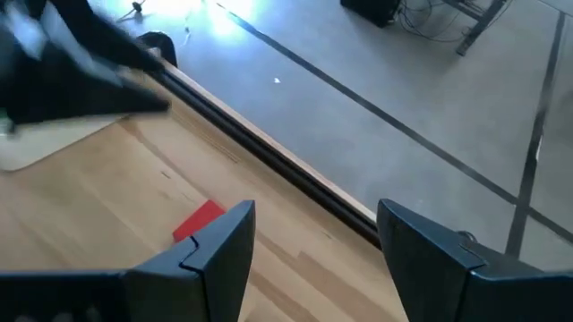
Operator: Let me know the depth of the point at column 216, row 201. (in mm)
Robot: About 385 millimetres.
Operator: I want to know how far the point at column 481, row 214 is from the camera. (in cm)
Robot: Roughly 159 centimetres.
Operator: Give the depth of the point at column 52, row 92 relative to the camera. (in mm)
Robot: Close to 128 millimetres.
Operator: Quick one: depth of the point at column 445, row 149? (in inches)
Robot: About 72 inches.
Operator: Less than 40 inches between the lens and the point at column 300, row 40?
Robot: no
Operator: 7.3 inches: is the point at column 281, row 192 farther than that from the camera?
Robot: yes
